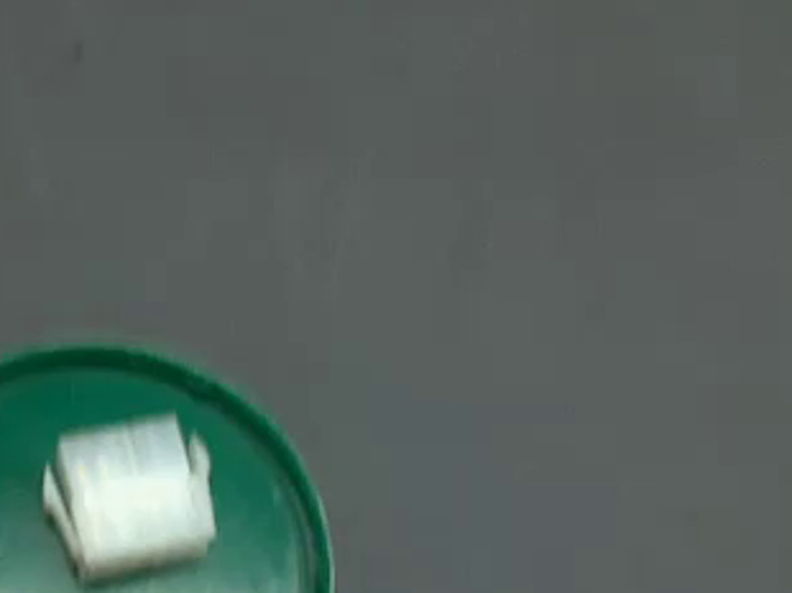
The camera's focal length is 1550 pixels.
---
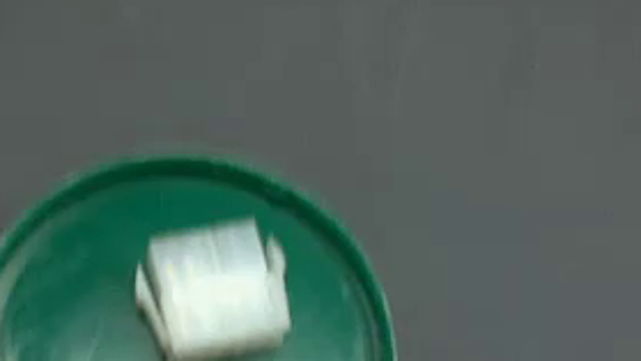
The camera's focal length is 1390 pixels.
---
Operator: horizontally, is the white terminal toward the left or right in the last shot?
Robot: Left
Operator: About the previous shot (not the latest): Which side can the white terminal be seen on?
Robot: Left
